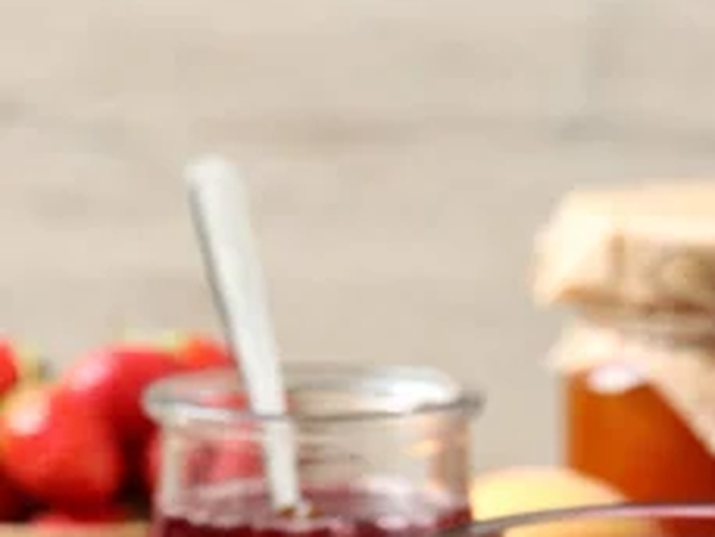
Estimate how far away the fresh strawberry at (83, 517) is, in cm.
98.3
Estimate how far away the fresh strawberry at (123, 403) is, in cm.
99.0
